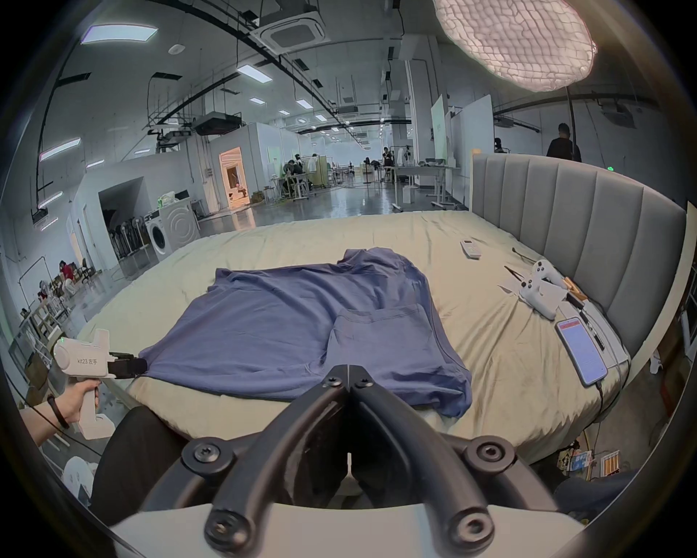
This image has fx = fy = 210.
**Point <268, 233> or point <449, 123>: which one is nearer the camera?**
point <268, 233>

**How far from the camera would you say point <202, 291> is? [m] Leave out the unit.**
0.55

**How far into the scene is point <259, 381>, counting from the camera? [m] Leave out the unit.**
0.27

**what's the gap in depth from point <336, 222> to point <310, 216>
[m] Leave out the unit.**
2.48

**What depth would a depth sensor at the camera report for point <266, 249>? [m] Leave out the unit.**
0.81

